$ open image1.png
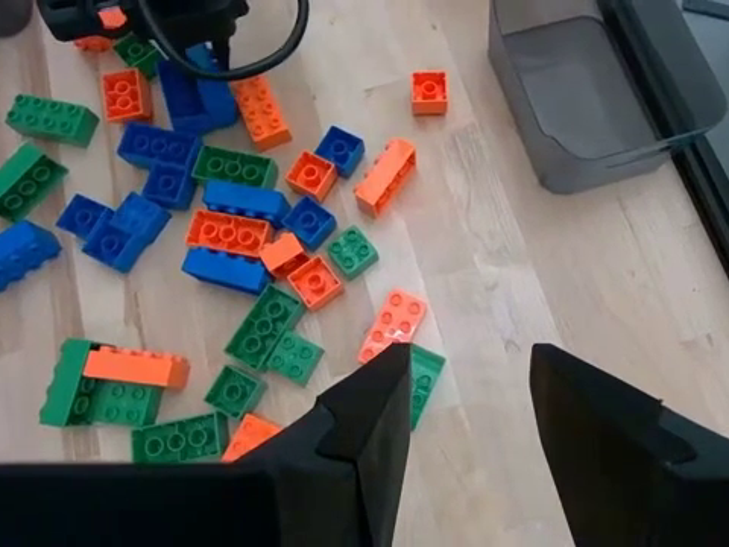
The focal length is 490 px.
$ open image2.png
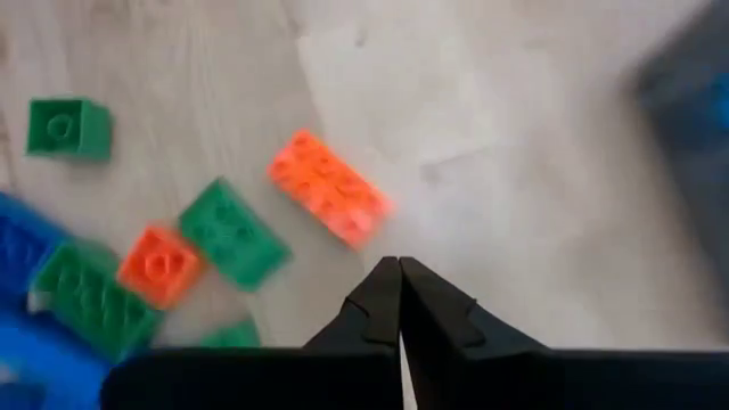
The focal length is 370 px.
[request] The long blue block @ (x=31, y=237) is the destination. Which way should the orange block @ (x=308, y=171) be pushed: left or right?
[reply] Left.
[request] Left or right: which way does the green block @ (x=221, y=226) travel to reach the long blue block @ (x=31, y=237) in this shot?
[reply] Left.
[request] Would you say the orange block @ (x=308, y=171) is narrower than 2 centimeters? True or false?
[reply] False.
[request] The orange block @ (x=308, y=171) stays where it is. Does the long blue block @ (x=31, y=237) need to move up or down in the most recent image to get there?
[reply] Up.
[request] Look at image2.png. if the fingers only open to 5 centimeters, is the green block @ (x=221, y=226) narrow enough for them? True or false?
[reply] True.
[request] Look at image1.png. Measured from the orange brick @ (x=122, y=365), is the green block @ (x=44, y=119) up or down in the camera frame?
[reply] Up.
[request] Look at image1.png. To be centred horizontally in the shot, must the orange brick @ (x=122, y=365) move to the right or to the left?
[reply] Right.
